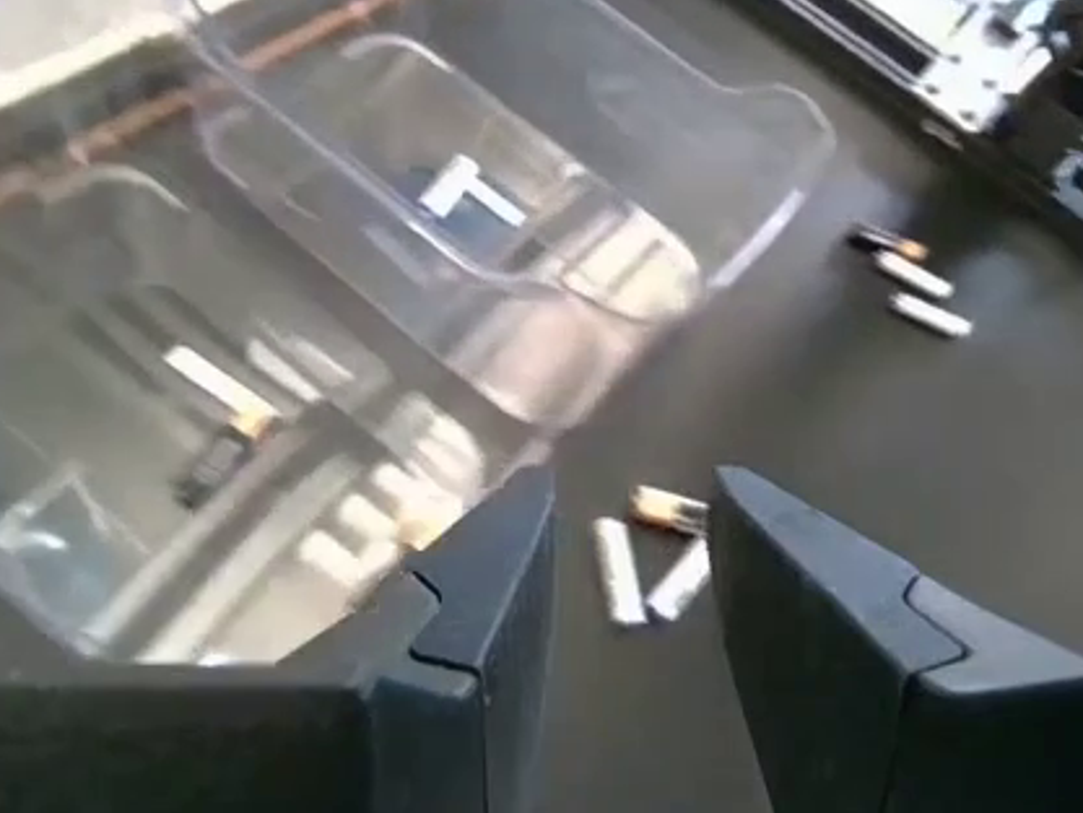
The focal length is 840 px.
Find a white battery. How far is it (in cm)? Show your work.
Position in the image: (616, 564)
Edges: (608, 519), (629, 623)
Size in the image = √((629 − 608)² + (623 − 519)²) = 106 px
Physical size ≈ 4.3 cm
Distance = focal length × physical size ÷ size in the image = 840 × 4.3 ÷ 106 = 34.1 cm
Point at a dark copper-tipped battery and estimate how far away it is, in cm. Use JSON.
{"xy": [876, 240], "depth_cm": 49.6}
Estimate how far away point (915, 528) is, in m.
0.402
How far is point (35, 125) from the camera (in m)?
0.363
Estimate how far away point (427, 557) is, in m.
0.077
